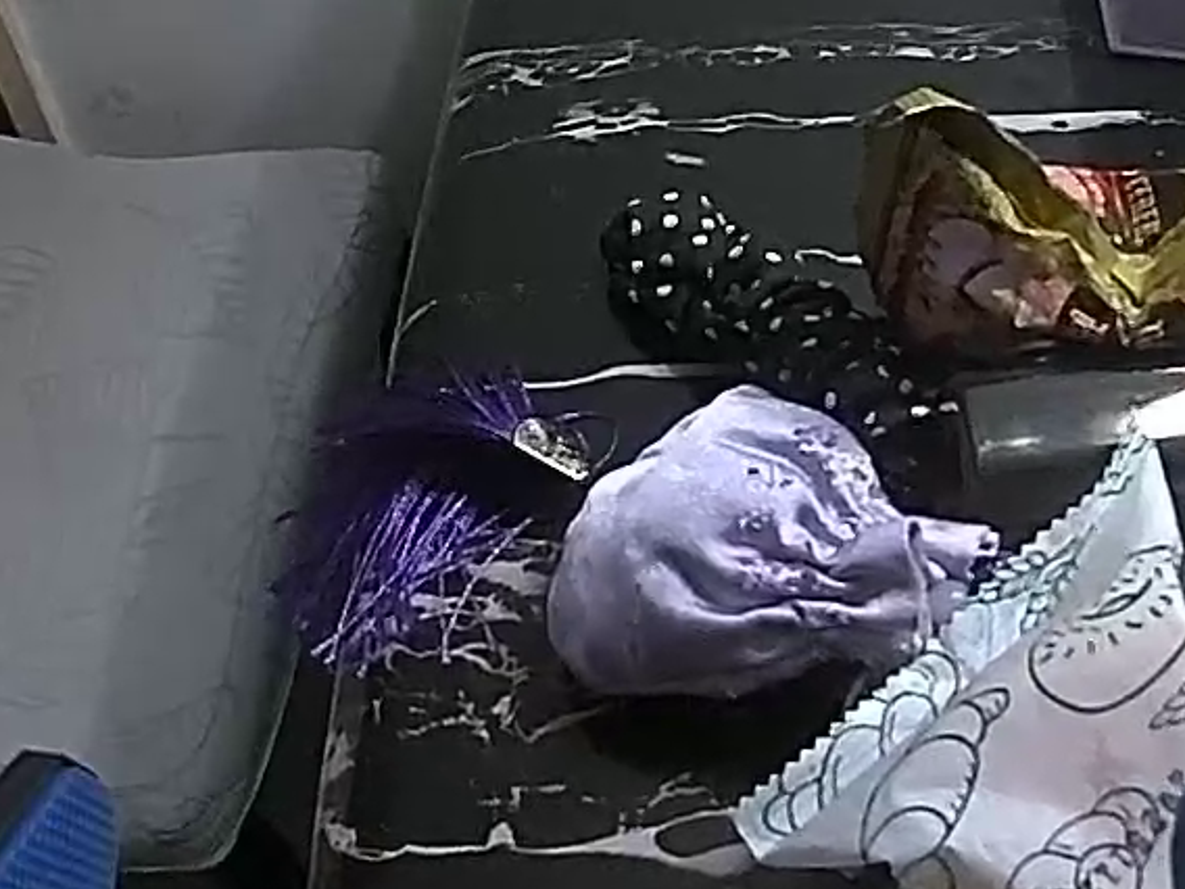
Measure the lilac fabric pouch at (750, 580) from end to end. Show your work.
Real size ~ 5.3 cm
Endpoints: (669, 693), (855, 436)
Size in pixels = sqrt((855 - 669)**2 + (693 - 436)**2) = 317 px
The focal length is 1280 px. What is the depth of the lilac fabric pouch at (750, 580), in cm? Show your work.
Distance = focal length * real size / size in pixels = 1280 * 5.3 / 317 = 21.4 cm
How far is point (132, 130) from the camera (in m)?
0.96
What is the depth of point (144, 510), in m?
0.63
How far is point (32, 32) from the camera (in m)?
0.89
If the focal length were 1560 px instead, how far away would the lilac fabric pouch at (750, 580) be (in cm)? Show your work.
Distance = focal length * real size / size in pixels = 1560 * 5.3 / 317 = 26.1 cm
